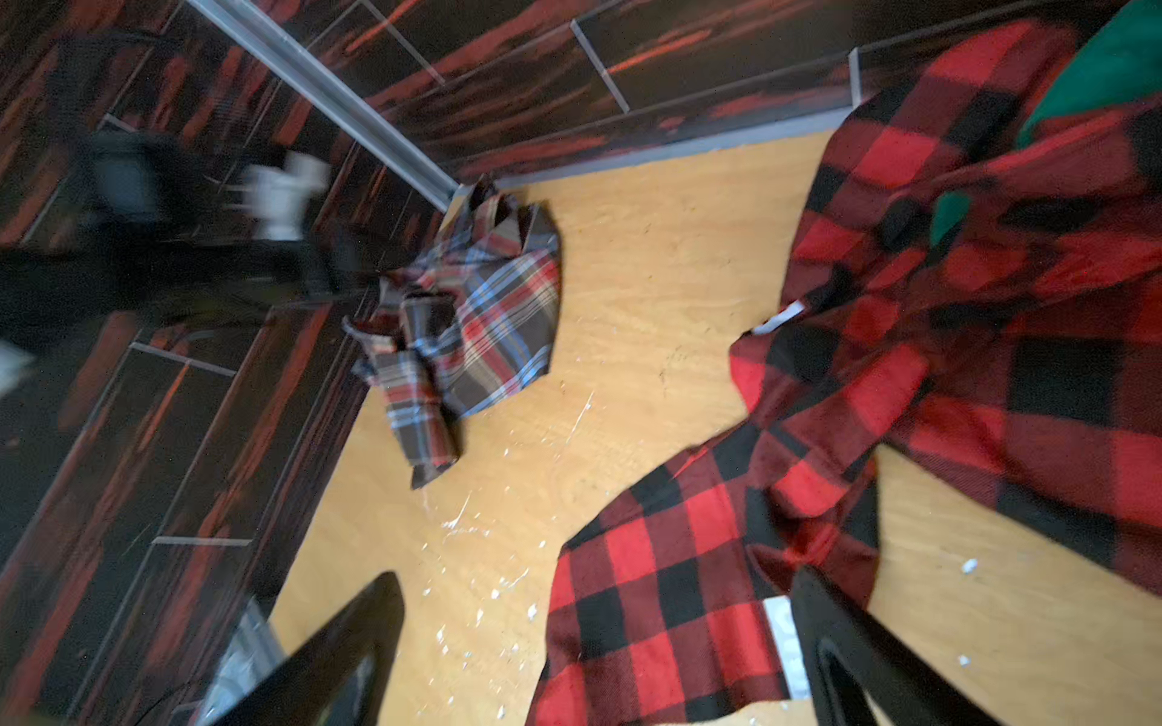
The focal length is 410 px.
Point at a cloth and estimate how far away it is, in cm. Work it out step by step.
Position in the image: (457, 336)
Endpoints: (386, 402), (557, 233)
Span in the image = √((557 - 386)² + (402 - 233)²) = 240 px
Actual span ≈ 28.4 cm
Depth = focal length × actual span / span in the image = 410 × 28.4 / 240 = 48.5 cm
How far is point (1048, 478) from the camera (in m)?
0.201
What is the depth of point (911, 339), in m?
0.201
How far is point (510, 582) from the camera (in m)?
0.390
